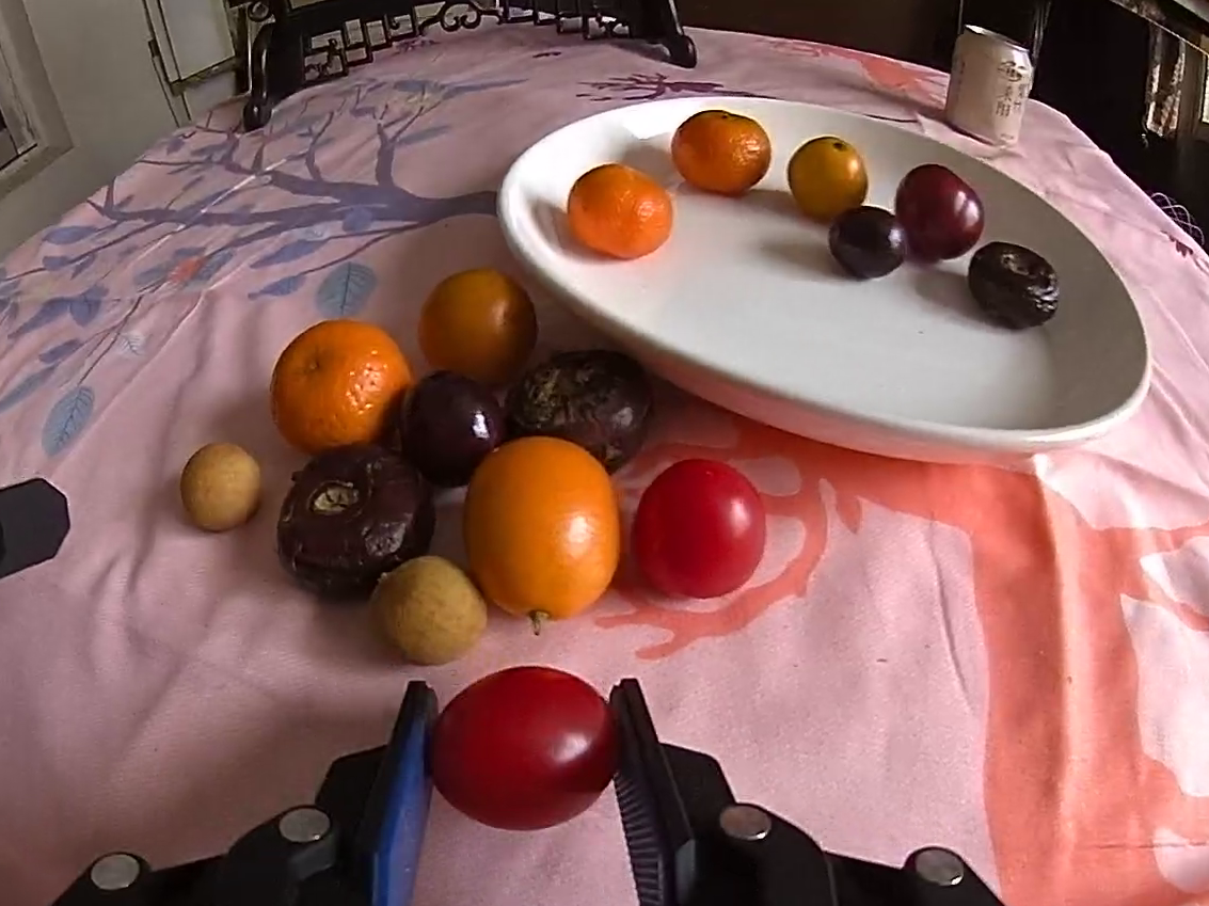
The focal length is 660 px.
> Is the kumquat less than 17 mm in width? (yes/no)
No.
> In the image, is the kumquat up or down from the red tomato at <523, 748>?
Up.
